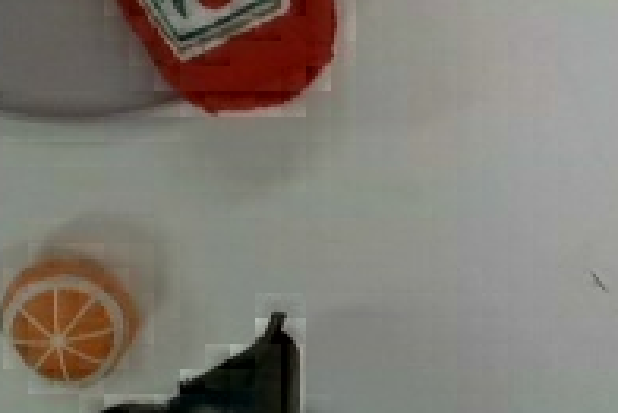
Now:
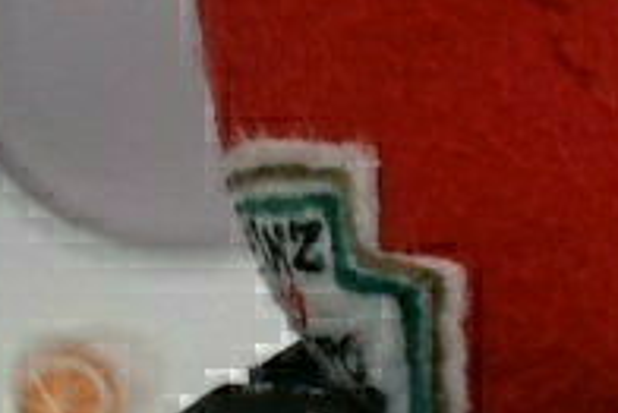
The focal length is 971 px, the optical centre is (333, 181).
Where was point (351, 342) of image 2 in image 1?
moved
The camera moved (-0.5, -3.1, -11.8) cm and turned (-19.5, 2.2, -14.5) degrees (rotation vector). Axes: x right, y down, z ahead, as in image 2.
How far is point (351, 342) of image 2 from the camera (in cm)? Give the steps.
In image 1: it moved, so can't triangulate
Estimated depth ≈ 14.6 cm
